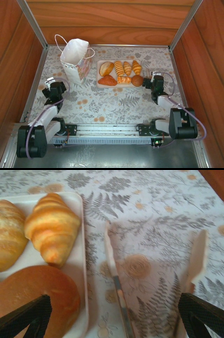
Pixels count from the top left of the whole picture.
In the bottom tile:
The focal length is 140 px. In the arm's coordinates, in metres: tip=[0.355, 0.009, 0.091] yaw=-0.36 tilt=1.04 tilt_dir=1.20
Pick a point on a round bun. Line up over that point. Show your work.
Round bun: at (42, 289)
Where the gripper would land: (114, 318)
Error right in the picture ≈ -0.071 m
Error up in the picture ≈ 0.019 m
Picture right, in the arm's axes = (cos(yaw), sin(yaw)) = (cos(-0.36), sin(-0.36)) = (0.936, -0.352)
Picture up, in the arm's axes = (-sin(yaw), cos(yaw)) = (0.352, 0.936)
Move = error right · picture right + error up · picture up = -0.071 · (0.936, -0.352) + 0.019 · (0.352, 0.936) = (-0.060, 0.043) m
Target = tip + move = (0.355, 0.009) + (-0.060, 0.043) = (0.295, 0.052) m
Length of the move = √((-0.060)² + 0.043²) = 0.074 m
Already lined up (within 0.02 m)? 0.074 ≥ 0.02, so no
